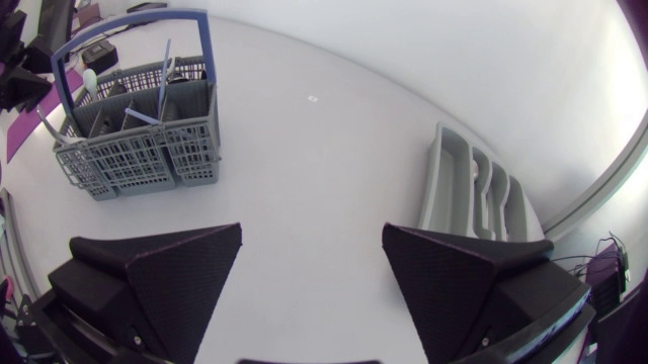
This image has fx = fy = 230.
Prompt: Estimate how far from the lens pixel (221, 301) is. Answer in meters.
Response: Roughly 0.208m.

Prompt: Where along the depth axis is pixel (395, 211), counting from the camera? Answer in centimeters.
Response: Roughly 33.4cm.

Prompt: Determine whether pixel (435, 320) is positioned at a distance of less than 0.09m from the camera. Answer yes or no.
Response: Yes.

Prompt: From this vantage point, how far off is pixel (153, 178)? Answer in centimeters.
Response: Roughly 24.3cm.

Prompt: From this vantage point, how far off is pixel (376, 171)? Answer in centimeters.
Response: Roughly 37.5cm.

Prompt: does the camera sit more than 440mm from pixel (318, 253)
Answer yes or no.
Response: No.

